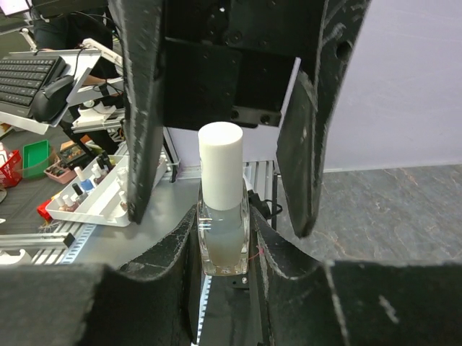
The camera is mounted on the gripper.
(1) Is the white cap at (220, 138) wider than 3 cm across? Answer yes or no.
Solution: No.
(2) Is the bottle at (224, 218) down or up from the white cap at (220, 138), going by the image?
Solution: Down.
